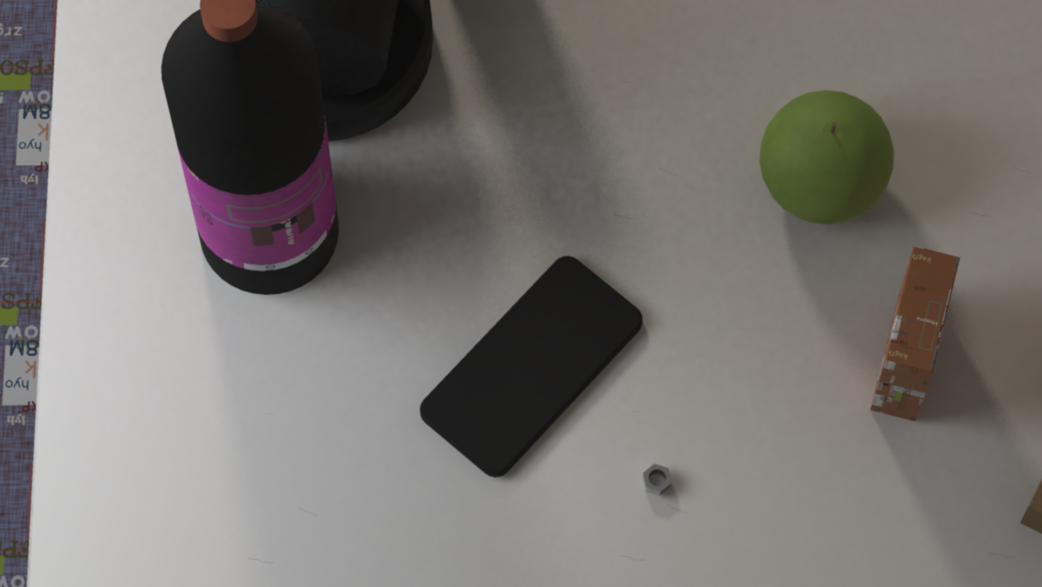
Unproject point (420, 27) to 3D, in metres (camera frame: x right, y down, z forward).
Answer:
(-0.064, -0.168, 1.998)

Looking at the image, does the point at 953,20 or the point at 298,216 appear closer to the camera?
the point at 298,216

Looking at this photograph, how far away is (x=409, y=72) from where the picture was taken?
1.99m

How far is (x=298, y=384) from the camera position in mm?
1946

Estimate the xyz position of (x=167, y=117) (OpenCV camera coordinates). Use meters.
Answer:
(-0.226, -0.113, 2.013)

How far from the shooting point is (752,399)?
6.374ft

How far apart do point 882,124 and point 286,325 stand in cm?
39.0

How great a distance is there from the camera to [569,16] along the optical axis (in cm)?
204.1

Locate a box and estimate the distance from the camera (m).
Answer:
[915,333], 1.867 m

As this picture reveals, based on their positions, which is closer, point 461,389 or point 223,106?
point 223,106

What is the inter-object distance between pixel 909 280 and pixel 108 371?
19.51 inches

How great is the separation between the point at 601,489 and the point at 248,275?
0.25 m

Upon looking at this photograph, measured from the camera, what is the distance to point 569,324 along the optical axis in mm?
1952

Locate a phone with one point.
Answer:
(531, 366)

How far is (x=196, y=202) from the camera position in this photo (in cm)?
187.8

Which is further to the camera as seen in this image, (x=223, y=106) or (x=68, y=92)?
(x=68, y=92)

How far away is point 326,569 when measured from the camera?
190.1cm

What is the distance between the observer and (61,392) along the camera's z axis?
194.4 centimetres

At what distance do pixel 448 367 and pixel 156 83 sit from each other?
0.891 feet
